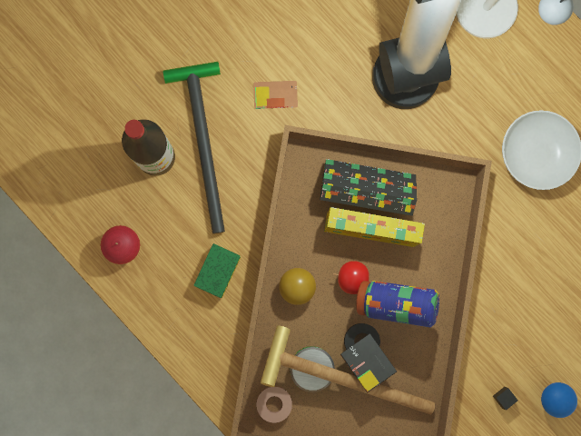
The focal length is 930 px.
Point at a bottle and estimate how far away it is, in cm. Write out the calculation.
Position in the image: (148, 146)
Opposite edges: (133, 161), (162, 132)
Size in pixels = sqrt((162 - 133)^2 + (161 - 132)^2) = 41 px
Real size ≈ 7.2 cm
Depth = focal length * real size / size in pixels = 930 * 7.2 / 41 = 163.3 cm
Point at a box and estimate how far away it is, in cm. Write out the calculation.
Position in the image: (369, 187)
Opposite edges: (323, 179), (416, 195)
Size in pixels = sqrt((416 - 323)^2 + (195 - 179)^2) = 94 px
Real size ≈ 17.8 cm
Depth = focal length * real size / size in pixels = 930 * 17.8 / 94 = 176.1 cm
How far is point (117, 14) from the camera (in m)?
1.849
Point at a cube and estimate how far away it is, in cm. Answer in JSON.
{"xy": [505, 398], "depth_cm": 176.9}
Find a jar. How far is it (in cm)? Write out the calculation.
Position in the image: (398, 302)
Opposite edges: (356, 297), (437, 309)
Size in pixels = sqrt((437 - 356)^2 + (309 - 297)^2) = 82 px
Real size ≈ 14.8 cm
Depth = focal length * real size / size in pixels = 930 * 14.8 / 82 = 167.9 cm
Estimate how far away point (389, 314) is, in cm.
169.2
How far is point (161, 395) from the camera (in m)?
2.606
